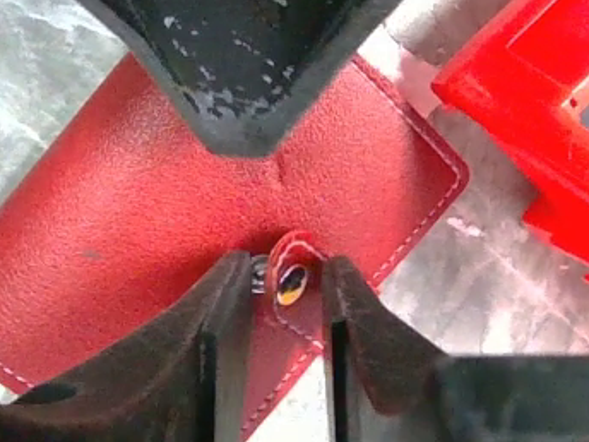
what is distance of the surface at 531,64 to the camera
[1] 3.4 inches [2] 8.5 inches [3] 13.5 inches [4] 5.3 inches
[4]
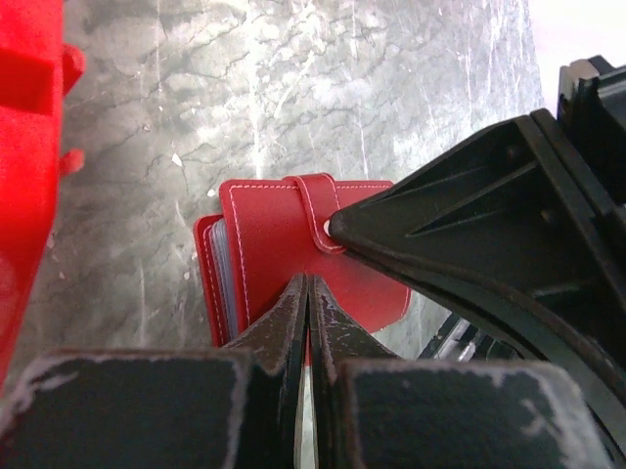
what is distance of the surface at 153,203 to the camera
[1] 2.6 inches [2] 5.3 inches
[2]
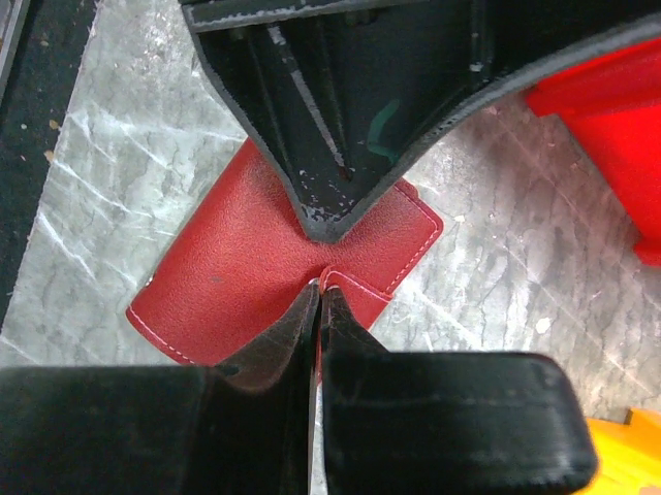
what is distance of the surface at 559,306 to the camera
[1] 16.9 inches [2] 11.3 inches [3] 5.1 inches [4] 7.6 inches
[4]
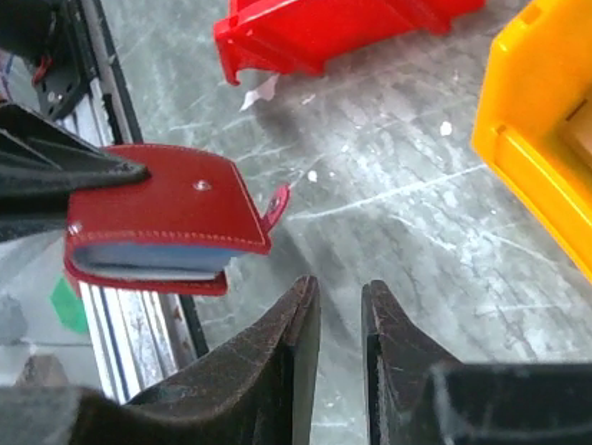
what is distance of the surface at 531,251 to the camera
[1] 10.5 inches [2] 4.8 inches
[1]
